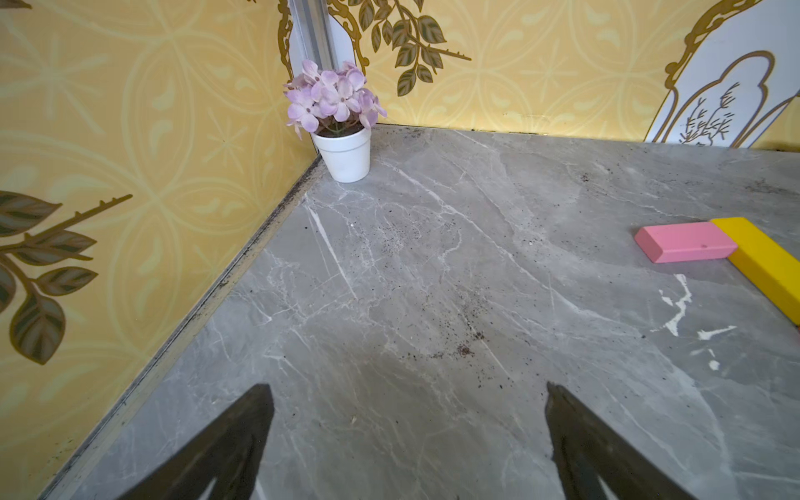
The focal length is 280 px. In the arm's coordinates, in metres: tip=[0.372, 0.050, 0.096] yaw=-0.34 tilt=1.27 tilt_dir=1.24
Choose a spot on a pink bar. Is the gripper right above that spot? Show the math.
Pink bar: pixel (698, 240)
Going straight down, the gripper lands at: (411, 460)
Error right in the image ~ 0.243 m
Error up in the image ~ 0.133 m
Image right, in the arm's axes = (cos(yaw), sin(yaw)) = (cos(-0.34), sin(-0.34)) = (0.943, -0.333)
Image up, in the arm's axes = (-sin(yaw), cos(yaw)) = (0.333, 0.943)
Move = error right * image right + error up * image up = 0.243 * (0.943, -0.333) + 0.133 * (0.333, 0.943) = (0.273, 0.044) m
Target = tip + move = (0.372, 0.050) + (0.273, 0.044) = (0.645, 0.094) m
Distance to move = sqrt(0.273**2 + 0.044**2) = 0.277 m
Lined up (within 0.02 m)? 0.277 >= 0.02, so no
